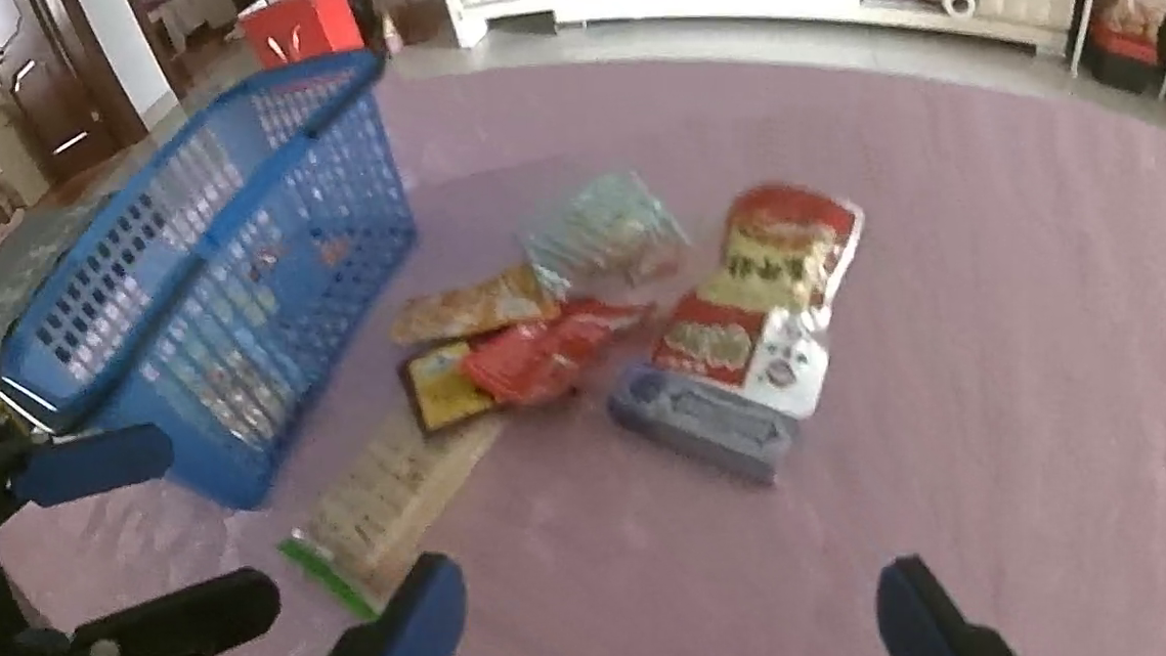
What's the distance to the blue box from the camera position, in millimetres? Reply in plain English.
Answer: Its depth is about 262 mm.
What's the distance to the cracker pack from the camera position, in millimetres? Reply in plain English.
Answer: Its depth is about 265 mm.
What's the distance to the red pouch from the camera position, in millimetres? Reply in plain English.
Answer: Its depth is about 295 mm.
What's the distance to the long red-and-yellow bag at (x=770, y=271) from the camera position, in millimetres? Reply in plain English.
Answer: Its depth is about 304 mm.
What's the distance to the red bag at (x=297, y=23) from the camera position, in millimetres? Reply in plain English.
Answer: Its depth is about 1478 mm.
